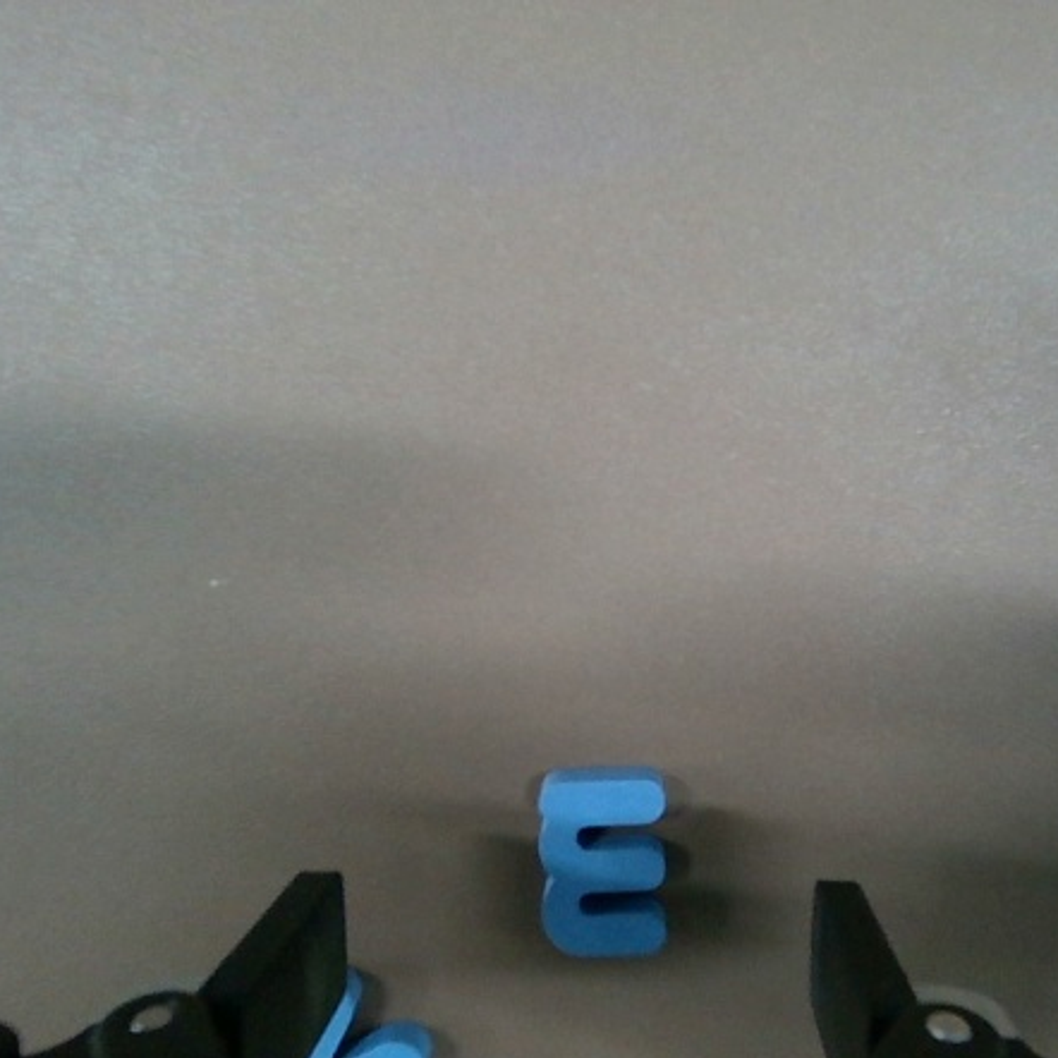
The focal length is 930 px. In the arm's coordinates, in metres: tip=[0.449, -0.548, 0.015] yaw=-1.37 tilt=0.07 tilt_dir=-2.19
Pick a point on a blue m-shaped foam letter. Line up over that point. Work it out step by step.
Blue m-shaped foam letter: pixel (606, 910)
Going straight down, the gripper lands at: (579, 899)
Offset right in the picture ~ 0.005 m
Offset up in the picture ~ -0.003 m
Picture right, in the arm's axes = (cos(yaw), sin(yaw)) = (cos(-1.37), sin(-1.37)) = (0.199, -0.980)
Picture up, in the arm's axes = (-sin(yaw), cos(yaw)) = (0.980, 0.199)
Move = offset right * picture right + offset up * picture up = 0.005 * (0.199, -0.980) + (-0.003) * (0.980, 0.199) = (-0.002, -0.005) m
Goal = tip + move = (0.449, -0.548) + (-0.002, -0.005) = (0.447, -0.553) m
Distance to move = sqrt((-0.002)**2 + (-0.005)**2) = 0.005 m
Already lined up (within 0.02 m)? 0.005 < 0.02, so yes
